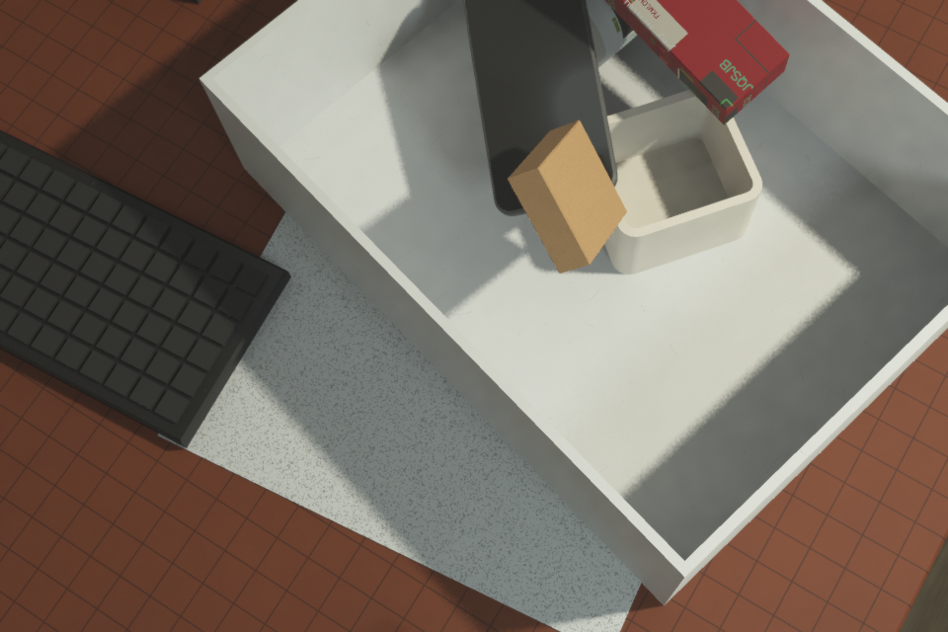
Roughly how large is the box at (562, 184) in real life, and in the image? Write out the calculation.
True size: about 7.2 cm
Edges: (539, 142), (599, 251)
Apparent size = sqrt((599 - 539)^2 + (251 - 142)^2) = 124 px
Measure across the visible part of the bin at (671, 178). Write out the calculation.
True size: about 10.1 cm
Edges: (647, 104), (696, 253)
Apparent size = sqrt((696 - 647)^2 + (253 - 104)^2) = 157 px
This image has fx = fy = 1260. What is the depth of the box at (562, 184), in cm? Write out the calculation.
Depth = focal length * true size / apparent size = 1260 * 7.2 / 124 = 73.2 cm
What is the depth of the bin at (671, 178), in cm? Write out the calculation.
Depth = focal length * true size / apparent size = 1260 * 10.1 / 157 = 81.1 cm
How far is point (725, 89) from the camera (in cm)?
73.3
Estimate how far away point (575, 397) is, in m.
0.793
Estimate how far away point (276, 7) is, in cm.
90.5
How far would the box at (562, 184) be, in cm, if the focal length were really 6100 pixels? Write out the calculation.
Depth = focal length * true size / apparent size = 6100 * 7.2 / 124 = 354.2 cm
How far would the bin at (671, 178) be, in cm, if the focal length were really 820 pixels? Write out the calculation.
Depth = focal length * true size / apparent size = 820 * 10.1 / 157 = 52.8 cm
